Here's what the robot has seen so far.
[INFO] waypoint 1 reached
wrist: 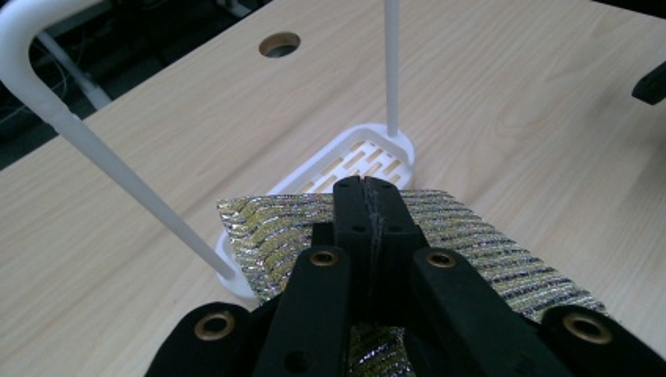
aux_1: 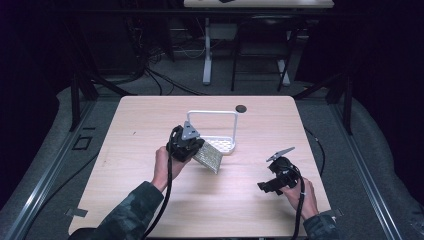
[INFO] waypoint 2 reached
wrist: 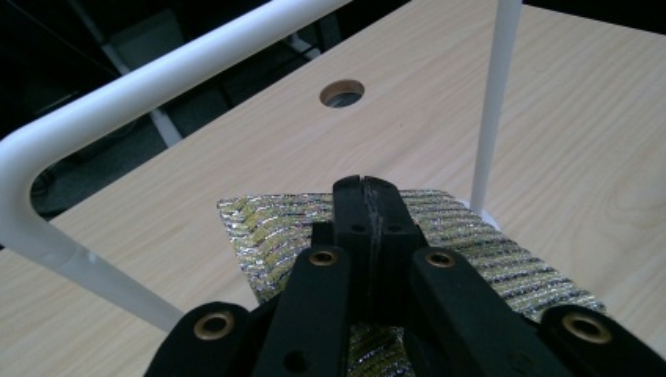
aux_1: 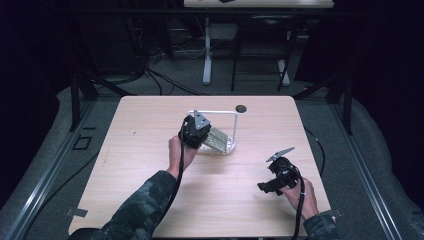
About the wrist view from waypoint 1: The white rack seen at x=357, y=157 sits 270 millimeters from the camera.
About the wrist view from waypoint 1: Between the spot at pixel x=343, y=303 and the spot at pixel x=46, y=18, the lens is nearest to the spot at pixel x=343, y=303.
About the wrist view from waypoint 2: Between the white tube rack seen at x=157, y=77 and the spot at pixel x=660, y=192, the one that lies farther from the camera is the spot at pixel x=660, y=192.
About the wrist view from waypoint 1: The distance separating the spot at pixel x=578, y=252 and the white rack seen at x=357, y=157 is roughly 163 millimeters.
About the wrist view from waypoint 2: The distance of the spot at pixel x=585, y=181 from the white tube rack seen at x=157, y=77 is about 280 millimeters.
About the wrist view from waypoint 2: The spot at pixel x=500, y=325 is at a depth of 55 millimeters.
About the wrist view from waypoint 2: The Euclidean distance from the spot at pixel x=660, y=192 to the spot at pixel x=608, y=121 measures 72 millimeters.
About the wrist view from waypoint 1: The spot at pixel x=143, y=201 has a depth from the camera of 140 millimeters.
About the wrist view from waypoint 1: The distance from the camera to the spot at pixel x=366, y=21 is 393 millimeters.
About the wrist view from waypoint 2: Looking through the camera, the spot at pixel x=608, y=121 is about 272 millimeters away.
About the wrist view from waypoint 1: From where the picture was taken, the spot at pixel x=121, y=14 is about 1445 millimeters away.
